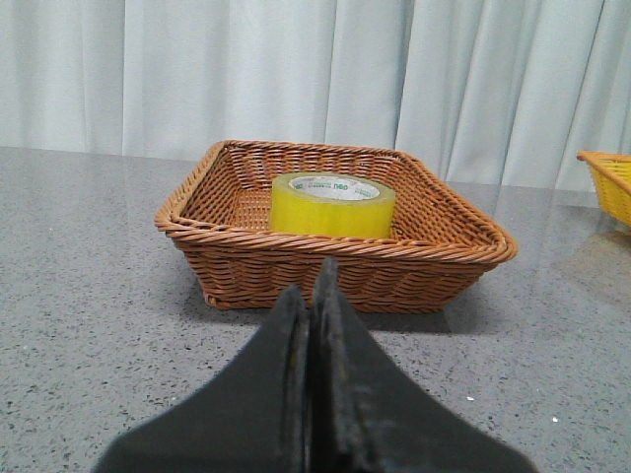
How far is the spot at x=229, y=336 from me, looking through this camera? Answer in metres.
Around 0.306 metres.
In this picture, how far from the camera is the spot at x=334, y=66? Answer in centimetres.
Around 73.7 centimetres.
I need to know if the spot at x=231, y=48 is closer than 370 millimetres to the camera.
No.
